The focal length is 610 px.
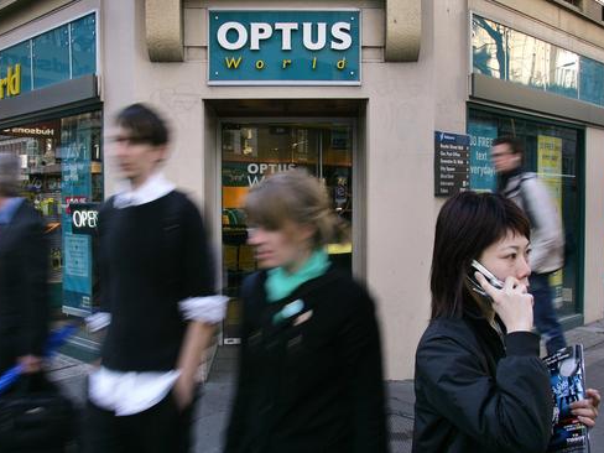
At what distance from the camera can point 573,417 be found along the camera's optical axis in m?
1.64

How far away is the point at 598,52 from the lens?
28.2 feet

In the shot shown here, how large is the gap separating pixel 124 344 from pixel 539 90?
6.45m

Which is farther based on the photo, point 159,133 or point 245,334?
point 159,133

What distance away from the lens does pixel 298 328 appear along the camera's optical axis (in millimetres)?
1868

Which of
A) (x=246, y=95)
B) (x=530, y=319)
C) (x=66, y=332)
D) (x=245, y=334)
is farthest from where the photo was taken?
(x=246, y=95)

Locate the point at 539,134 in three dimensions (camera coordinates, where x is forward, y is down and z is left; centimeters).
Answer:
(785, -119, -306)

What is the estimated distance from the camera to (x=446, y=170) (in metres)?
6.09

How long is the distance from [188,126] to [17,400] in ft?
11.2

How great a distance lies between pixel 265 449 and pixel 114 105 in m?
5.01

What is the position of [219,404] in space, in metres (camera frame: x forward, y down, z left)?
(5.28, 1.54, 0.71)

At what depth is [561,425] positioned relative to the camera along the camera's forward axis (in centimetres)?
164

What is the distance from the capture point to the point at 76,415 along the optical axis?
3.07 m

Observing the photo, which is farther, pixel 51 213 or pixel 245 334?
pixel 51 213

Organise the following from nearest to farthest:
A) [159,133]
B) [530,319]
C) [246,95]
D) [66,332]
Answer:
[530,319]
[159,133]
[66,332]
[246,95]

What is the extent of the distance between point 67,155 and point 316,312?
20.2 ft

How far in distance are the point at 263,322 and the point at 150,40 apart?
434 centimetres

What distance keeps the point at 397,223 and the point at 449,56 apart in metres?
1.82

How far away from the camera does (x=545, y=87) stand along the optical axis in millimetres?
7574

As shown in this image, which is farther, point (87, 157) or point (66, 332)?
point (87, 157)

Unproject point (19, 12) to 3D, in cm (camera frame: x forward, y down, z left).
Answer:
(744, -260, 344)

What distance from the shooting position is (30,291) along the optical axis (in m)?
3.12

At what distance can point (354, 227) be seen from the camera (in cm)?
686
